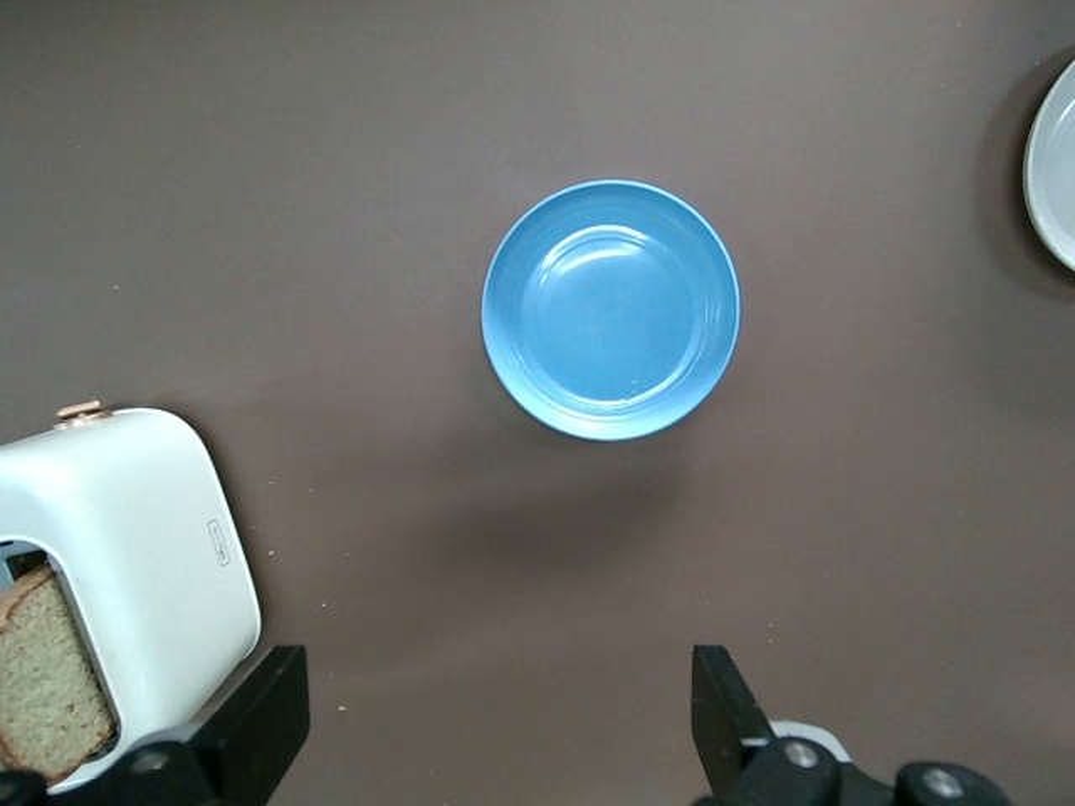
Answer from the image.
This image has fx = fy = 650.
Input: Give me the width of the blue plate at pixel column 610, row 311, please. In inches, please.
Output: About 7.8 inches
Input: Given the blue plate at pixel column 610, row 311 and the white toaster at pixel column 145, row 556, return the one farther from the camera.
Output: The blue plate
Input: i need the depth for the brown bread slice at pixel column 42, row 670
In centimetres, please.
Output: About 37.0 centimetres
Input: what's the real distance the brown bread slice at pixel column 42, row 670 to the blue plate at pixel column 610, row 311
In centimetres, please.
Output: About 43.6 centimetres
